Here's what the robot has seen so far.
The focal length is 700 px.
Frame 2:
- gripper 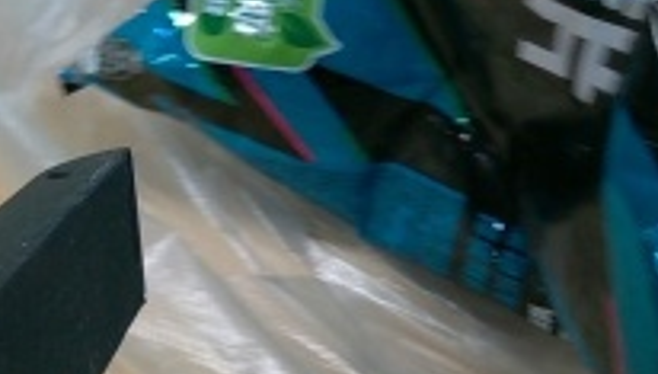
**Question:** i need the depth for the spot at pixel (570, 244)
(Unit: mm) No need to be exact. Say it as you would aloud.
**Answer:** one hundred forty-five millimetres

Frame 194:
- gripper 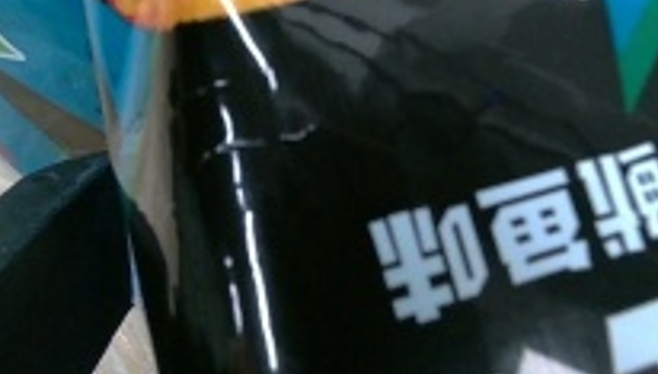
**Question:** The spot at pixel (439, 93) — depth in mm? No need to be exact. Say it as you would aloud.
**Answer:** forty-one millimetres

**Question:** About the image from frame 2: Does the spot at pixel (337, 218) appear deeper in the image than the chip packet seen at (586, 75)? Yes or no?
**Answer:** yes

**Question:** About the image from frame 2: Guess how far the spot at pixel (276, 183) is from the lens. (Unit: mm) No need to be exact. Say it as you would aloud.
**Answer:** two hundred eight millimetres

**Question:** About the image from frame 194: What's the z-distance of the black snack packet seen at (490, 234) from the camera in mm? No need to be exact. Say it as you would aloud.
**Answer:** thirty-nine millimetres

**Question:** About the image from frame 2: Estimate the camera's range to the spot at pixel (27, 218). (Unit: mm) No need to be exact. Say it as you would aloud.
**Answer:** seventy-seven millimetres

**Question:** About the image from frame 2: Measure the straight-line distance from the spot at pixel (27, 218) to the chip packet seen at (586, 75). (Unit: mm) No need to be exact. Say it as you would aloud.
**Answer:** one hundred one millimetres

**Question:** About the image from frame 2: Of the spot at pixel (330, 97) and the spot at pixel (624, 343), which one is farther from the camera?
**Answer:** the spot at pixel (330, 97)

